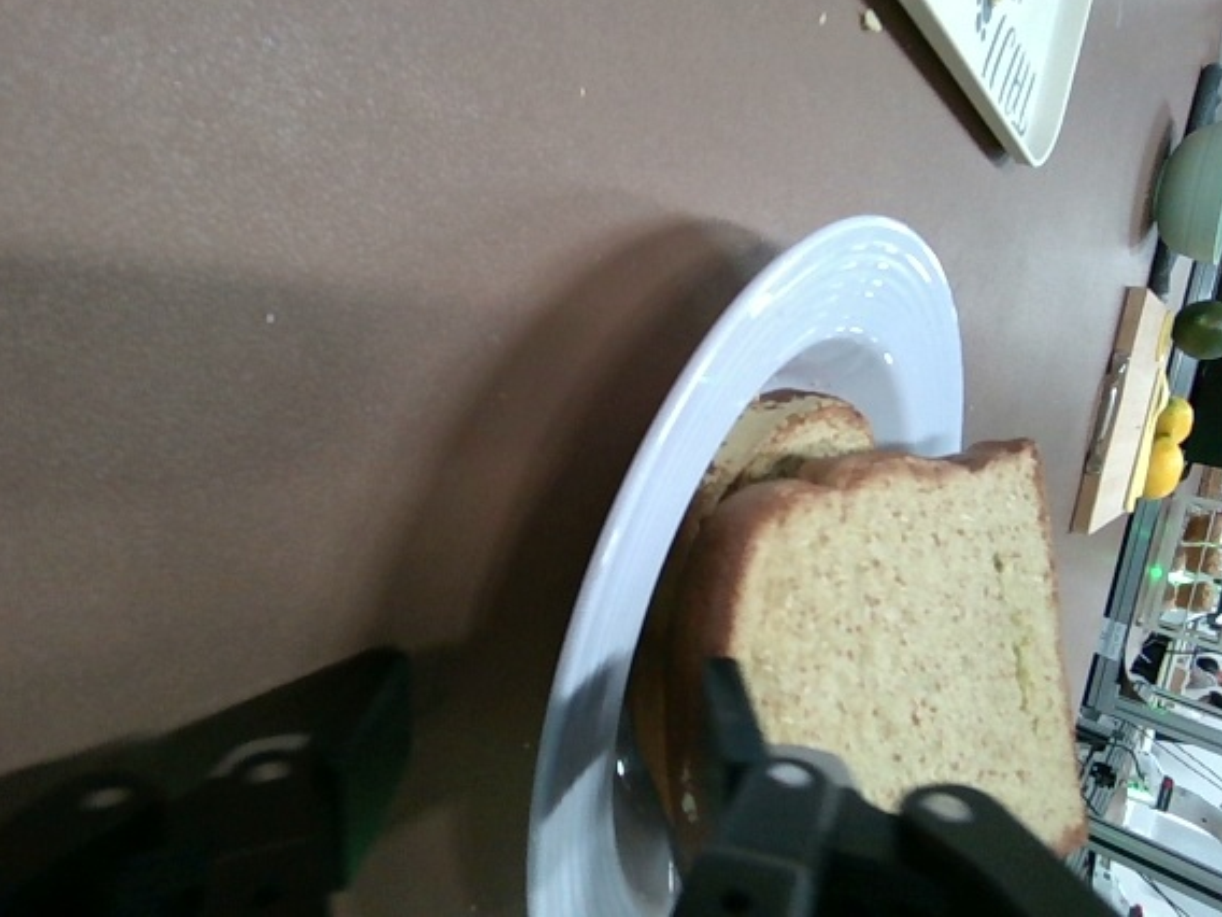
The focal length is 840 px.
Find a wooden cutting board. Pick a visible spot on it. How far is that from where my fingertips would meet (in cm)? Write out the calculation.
Where the fingertips would meet: at (552, 725), depth ≈ 16.4 cm
Wooden cutting board: at (1130, 401), depth ≈ 81.4 cm
Ahead = object depth - fingertip depth = 81.4 - 16.4 = 65.0 cm
Right of the fingertips ≈ 52.7 cm
Down from the fingertips ≈ -7.1 cm
Straight-line distance = sqrt(ahead^2 + right^2 + down^2) = sqrt(65.0^2 + 52.7^2 + (-7.1)^2) = 84.0 cm
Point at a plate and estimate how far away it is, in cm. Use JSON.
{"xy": [848, 315], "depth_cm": 21.1}
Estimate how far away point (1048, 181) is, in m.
0.463
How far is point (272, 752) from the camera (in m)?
0.119
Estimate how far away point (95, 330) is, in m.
0.104
